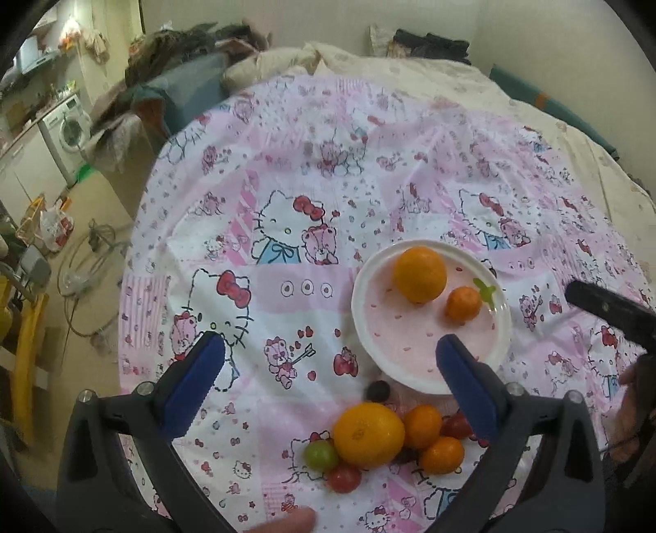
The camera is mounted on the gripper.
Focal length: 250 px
Input: Distance to the white plate located at column 369, row 328 exceeds distance to the green tomato located at column 320, row 456 by how much? Give it in cm.
Output: 8.8 cm
Input: How far off is the dark grape located at column 378, row 390 from whoever took this picture? Give it in cm.
Output: 22.0 cm
Input: For the small tangerine located at column 463, row 304 and the pink Hello Kitty cloth located at column 311, row 204, whose distance to the camera is larger?
Output: the pink Hello Kitty cloth
Input: Which of the spot at pixel column 509, row 304 or the spot at pixel column 119, row 250 is the shorter distance from the camera?
Output: the spot at pixel column 509, row 304
